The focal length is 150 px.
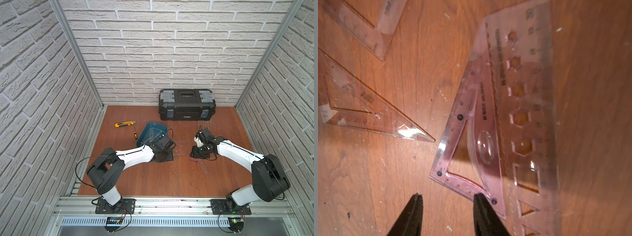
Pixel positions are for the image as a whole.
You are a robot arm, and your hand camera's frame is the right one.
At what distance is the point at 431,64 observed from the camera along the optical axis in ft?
0.32

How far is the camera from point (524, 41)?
0.09 m

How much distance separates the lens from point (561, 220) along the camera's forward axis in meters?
0.12

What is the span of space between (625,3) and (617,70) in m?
0.03

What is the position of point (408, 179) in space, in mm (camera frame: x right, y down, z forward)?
(-60, 52, 127)

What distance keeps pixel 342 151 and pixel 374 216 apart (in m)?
0.08

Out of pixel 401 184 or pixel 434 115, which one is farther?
pixel 401 184

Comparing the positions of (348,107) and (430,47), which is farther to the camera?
(348,107)

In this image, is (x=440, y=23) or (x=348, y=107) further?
(x=348, y=107)

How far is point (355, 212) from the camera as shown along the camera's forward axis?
0.15m

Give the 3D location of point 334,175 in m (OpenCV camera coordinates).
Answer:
(-0.157, 0.060, 0.143)

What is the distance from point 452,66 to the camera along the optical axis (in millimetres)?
96

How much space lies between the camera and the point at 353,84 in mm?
110

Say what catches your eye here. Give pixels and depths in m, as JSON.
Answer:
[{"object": "purplish set square", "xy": [487, 125], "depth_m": 0.104}, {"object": "long stencil ruler", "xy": [540, 91], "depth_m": 0.095}]

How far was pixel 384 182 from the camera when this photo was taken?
134 mm

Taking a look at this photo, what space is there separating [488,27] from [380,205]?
18.3 centimetres

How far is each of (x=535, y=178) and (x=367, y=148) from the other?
142 mm

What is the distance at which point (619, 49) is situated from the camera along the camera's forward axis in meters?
0.09
